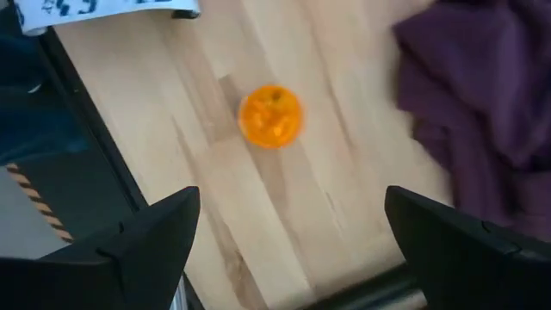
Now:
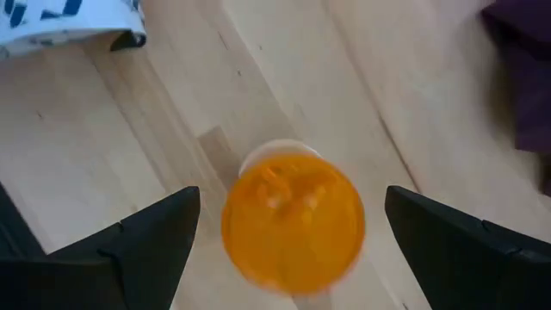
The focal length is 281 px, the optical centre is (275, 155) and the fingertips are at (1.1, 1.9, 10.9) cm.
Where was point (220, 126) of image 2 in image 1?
[232, 74]
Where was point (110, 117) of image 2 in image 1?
[164, 60]
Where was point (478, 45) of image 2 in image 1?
[388, 46]
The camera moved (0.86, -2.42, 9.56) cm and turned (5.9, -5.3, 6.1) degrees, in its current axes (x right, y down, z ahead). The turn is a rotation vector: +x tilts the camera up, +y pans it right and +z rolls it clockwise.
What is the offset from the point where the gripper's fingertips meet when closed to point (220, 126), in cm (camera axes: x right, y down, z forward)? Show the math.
Same point in image 1: (232, 74)
Lens distortion: small
With the camera's turn undone = (232, 74) rotated by (-5.9, 5.3, -6.1) degrees = (252, 109)
Disparity in x = 252 − 220 = 32 px
Pixels from centre = 252 − 275 = -23 px
Depth = (focal length × move right − pixels from centre × move ahead) ÷ disparity = (281 × 0.86 − (-23) × 9.56) ÷ 32 = (241.66 − (-219.88)) ÷ 32 = 461.54 ÷ 32 = 14.4 cm
Right of the camera = (x − centre x) × depth ÷ focal length = (220 − 275) × 14.4 ÷ 281 = -2.8 cm
Down from the camera = (y − centre y) × depth ÷ focal length = (126 − 155) × 14.4 ÷ 281 = -1.5 cm
Offset = (right, down, depth) − fingertips = (-2.8, -1.5, 14.4) − (1.1, 1.9, 10.9) = (-3.9, -3.4, 3.5) cm
Between the fingers? no
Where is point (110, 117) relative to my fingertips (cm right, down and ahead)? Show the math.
Same point in image 1: (164, 60)
Lens distortion: small
With the camera's turn undone = (164, 60) rotated by (-5.9, 5.3, -6.1) degrees = (188, 104)
Disparity in x = 188 − 110 = 78 px
Pixels from centre = 188 − 275 = -87 px
Depth = (focal length × move right − pixels from centre × move ahead) ÷ disparity = (281 × 0.86 − (-87) × 9.56) ÷ 78 = (241.66 − (-831.72)) ÷ 78 = 1073.38 ÷ 78 = 13.8 cm
Right of the camera = (x − centre x) × depth ÷ focal length = (110 − 275) × 13.8 ÷ 281 = -8.1 cm
Down from the camera = (y − centre y) × depth ÷ focal length = (117 − 155) × 13.8 ÷ 281 = -1.9 cm
Offset = (right, down, depth) − fingertips = (-8.1, -1.9, 13.8) − (1.1, 1.9, 10.9) = (-9.2, -3.8, 2.9) cm
Between the fingers? no
